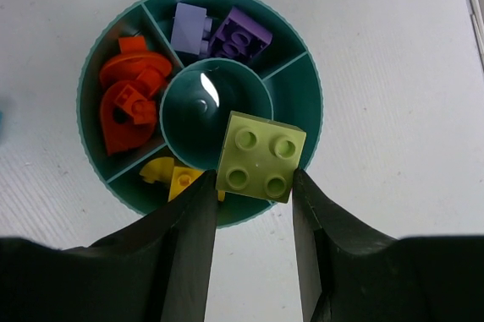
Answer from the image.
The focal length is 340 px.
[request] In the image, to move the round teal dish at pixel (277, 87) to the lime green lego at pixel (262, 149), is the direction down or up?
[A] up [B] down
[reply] B
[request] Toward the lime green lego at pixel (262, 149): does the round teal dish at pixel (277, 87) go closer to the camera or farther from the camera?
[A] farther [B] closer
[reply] B
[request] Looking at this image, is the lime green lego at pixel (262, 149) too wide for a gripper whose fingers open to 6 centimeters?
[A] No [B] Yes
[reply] A
